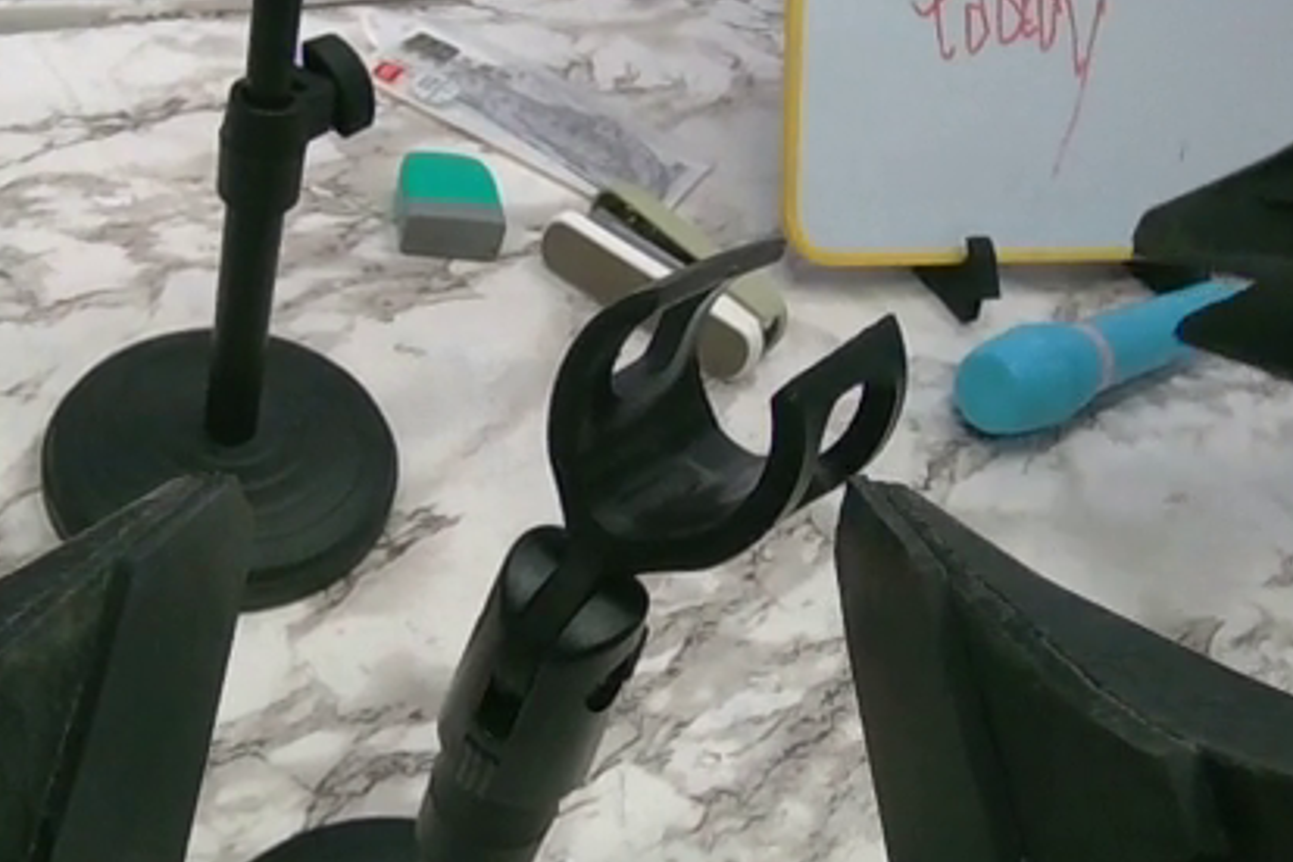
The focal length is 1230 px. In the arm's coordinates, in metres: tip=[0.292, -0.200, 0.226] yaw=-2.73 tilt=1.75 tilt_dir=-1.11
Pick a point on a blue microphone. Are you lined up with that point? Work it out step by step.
Blue microphone: at (1025, 379)
Where the gripper would land if it went straight down: (480, 676)
Gap right in the image ≈ 0.235 m
Gap up in the image ≈ 0.281 m
Image right, in the arm's axes = (cos(yaw), sin(yaw)) = (cos(-2.73), sin(-2.73)) = (-0.916, -0.400)
Image up, in the arm's axes = (-sin(yaw), cos(yaw)) = (0.400, -0.916)
Move = gap right × image right + gap up × image up = 0.235 × (-0.916, -0.400) + 0.281 × (0.400, -0.916) = (-0.103, -0.351) m
Target = tip + move = (0.292, -0.200) + (-0.103, -0.351) = (0.189, -0.551) m
Distance to move = √((-0.103)² + (-0.351)²) = 0.366 m
Lined up (within 0.02 m)? 0.366 ≥ 0.02, so no
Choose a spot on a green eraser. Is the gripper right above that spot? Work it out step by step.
Green eraser: at (448, 198)
Where the gripper would land if it went straight down: (480, 676)
Gap right in the image ≈ -0.010 m
Gap up in the image ≈ 0.340 m
Image right, in the arm's axes = (cos(yaw), sin(yaw)) = (cos(-2.73), sin(-2.73)) = (-0.916, -0.400)
Image up, in the arm's axes = (-sin(yaw), cos(yaw)) = (0.400, -0.916)
Move = gap right × image right + gap up × image up = -0.010 × (-0.916, -0.400) + 0.340 × (0.400, -0.916) = (0.145, -0.307) m
Target = tip + move = (0.292, -0.200) + (0.145, -0.307) = (0.437, -0.507) m
Distance to move = √(0.145² + (-0.307)²) = 0.340 m
Lined up (within 0.02 m)? 0.340 ≥ 0.02, so no
